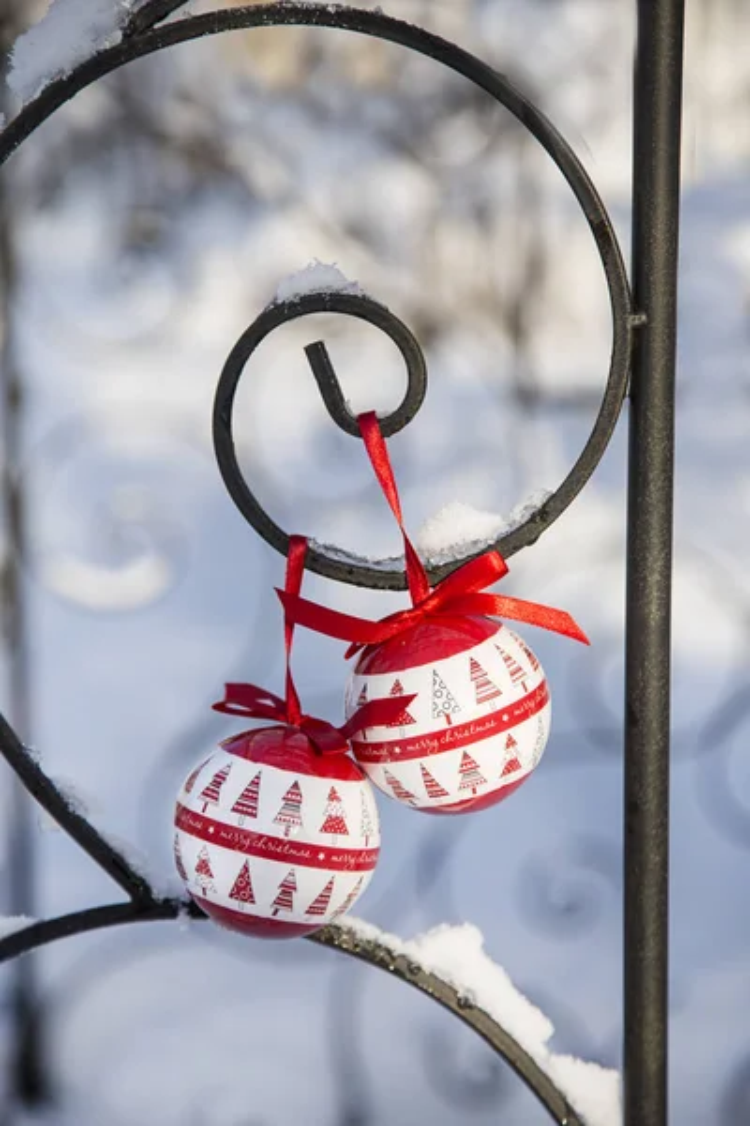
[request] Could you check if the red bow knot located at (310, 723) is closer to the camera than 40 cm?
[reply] No
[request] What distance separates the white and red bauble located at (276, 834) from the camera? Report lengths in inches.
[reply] From the viewpoint of this photo, the white and red bauble located at (276, 834) is 27.5 in away.
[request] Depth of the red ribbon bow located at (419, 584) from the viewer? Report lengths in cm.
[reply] Relative to the camera, the red ribbon bow located at (419, 584) sits at a depth of 71.4 cm.
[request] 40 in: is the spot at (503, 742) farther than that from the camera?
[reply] No
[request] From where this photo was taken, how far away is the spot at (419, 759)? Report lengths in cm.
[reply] The range from the camera to the spot at (419, 759) is 70.4 cm.
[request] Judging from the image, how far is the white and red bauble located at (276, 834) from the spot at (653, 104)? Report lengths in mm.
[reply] Straight-line distance, the white and red bauble located at (276, 834) to the spot at (653, 104): 296 mm.
